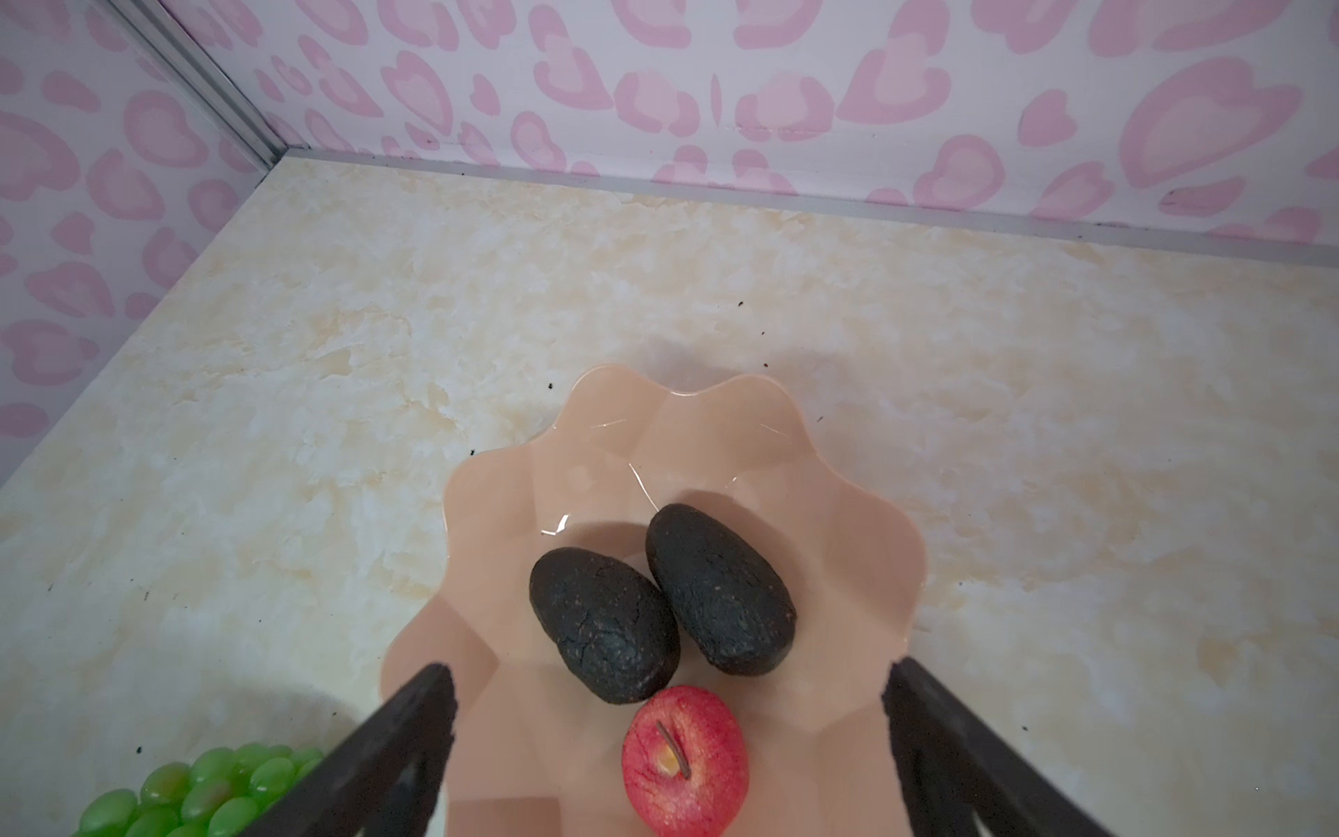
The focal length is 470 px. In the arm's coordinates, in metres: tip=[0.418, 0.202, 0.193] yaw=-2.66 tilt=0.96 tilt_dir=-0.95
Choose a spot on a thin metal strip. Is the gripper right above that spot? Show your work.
Thin metal strip: pixel (800, 204)
Spot straight below the gripper: (723, 678)
Error right in the picture ≈ 0.085 m
Error up in the picture ≈ 0.331 m
Picture right, in the arm's axes = (cos(yaw), sin(yaw)) = (cos(-2.66), sin(-2.66)) = (-0.886, -0.463)
Picture up, in the arm's axes = (-sin(yaw), cos(yaw)) = (0.463, -0.886)
Move = error right * picture right + error up * picture up = 0.085 * (-0.886, -0.463) + 0.331 * (0.463, -0.886) = (0.078, -0.333) m
New position = tip + move = (0.418, 0.202) + (0.078, -0.333) = (0.496, -0.131) m
Length of the move = sqrt(0.078^2 + (-0.333)^2) = 0.342 m
Lined up (within 0.02 m)? 0.342 >= 0.02, so no
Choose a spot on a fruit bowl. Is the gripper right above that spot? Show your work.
Fruit bowl: pixel (833, 523)
Spot straight below the gripper: (723, 678)
Error right in the picture ≈ 0.062 m
Error up in the picture ≈ 0.066 m
Picture right, in the arm's axes = (cos(yaw), sin(yaw)) = (cos(-2.66), sin(-2.66)) = (-0.886, -0.463)
Picture up, in the arm's axes = (-sin(yaw), cos(yaw)) = (0.463, -0.886)
Move = error right * picture right + error up * picture up = 0.062 * (-0.886, -0.463) + 0.066 * (0.463, -0.886) = (-0.024, -0.087) m
New position = tip + move = (0.418, 0.202) + (-0.024, -0.087) = (0.394, 0.115) m
Length of the move = sqrt((-0.024)^2 + (-0.087)^2) = 0.090 m
Lined up (within 0.02 m)? 0.090 >= 0.02, so no
